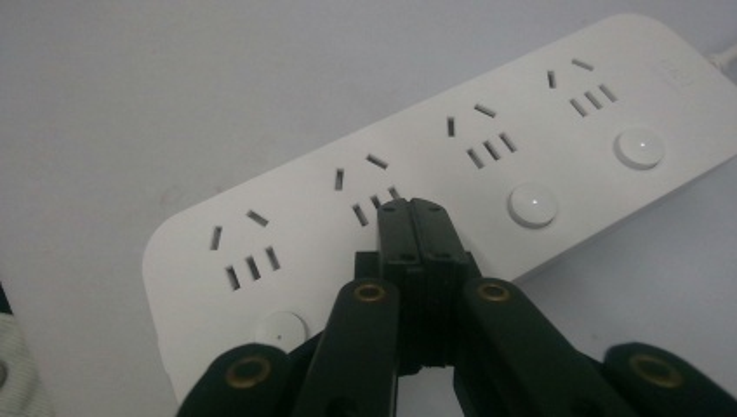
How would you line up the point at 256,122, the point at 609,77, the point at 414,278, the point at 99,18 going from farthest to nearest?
the point at 99,18
the point at 256,122
the point at 609,77
the point at 414,278

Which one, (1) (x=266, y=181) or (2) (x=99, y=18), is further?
(2) (x=99, y=18)

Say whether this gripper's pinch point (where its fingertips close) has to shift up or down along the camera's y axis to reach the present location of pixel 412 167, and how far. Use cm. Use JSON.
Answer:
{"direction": "up", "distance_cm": 2.0}

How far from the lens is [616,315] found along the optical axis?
133 mm

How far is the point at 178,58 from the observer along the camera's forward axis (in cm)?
18.5

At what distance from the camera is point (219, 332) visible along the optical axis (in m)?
0.10

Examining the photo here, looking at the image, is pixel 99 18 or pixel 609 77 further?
pixel 99 18

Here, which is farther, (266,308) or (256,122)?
(256,122)

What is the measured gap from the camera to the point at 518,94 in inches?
5.20

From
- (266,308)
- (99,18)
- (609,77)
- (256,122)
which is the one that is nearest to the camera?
(266,308)

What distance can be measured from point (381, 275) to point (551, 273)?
9.0 cm

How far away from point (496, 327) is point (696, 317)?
119 millimetres

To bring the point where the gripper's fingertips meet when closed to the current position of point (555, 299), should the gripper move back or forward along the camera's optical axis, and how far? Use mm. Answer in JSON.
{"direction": "forward", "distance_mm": 23}

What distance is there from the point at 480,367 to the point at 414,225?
3.4 centimetres

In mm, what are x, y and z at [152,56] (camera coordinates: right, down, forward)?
(-107, -75, 185)

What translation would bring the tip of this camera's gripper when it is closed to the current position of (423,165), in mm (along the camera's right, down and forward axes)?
(9, -20, 10)

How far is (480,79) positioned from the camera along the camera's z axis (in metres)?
0.14

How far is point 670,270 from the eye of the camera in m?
0.14

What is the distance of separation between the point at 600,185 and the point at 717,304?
0.07m

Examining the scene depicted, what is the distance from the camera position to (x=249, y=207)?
0.12 metres

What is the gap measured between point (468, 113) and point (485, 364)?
9.1 cm

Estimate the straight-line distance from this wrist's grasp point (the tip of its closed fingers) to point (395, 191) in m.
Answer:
0.01

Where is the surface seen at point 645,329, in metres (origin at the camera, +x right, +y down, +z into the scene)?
(0.097, 0.042, 0.131)

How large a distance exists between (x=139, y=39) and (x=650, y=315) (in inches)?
10.04

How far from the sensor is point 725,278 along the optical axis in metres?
0.14

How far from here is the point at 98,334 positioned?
0.14 meters

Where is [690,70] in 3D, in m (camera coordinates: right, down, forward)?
(0.114, -0.049, 0.133)
